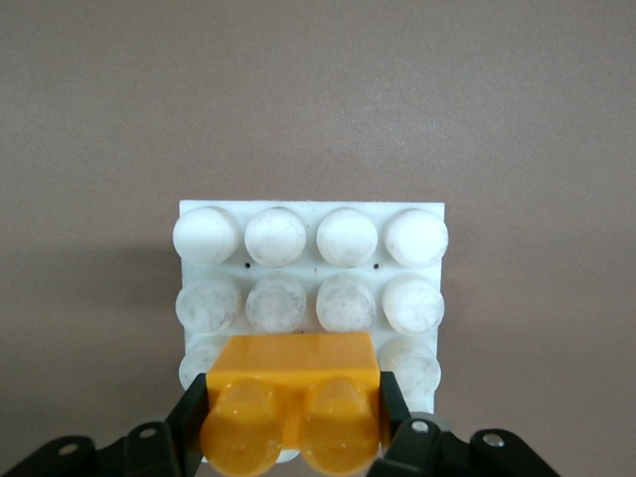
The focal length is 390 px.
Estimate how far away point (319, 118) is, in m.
0.185
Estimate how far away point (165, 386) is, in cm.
20.2
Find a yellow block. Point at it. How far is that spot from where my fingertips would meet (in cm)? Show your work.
Where the fingertips would meet: pixel (296, 388), depth ≈ 16.4 cm
Yellow block: pixel (285, 392), depth ≈ 13.6 cm
Ahead = object depth − fingertip depth = 13.6 − 16.4 = -2.8 cm
Right of the fingertips ≈ -0.2 cm
Down from the fingertips ≈ -0.9 cm
Distance = √(ahead² + right² + down²) = √((-2.8)² + (-0.2)² + (-0.9)²) = 2.9 cm
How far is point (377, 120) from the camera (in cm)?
18.5
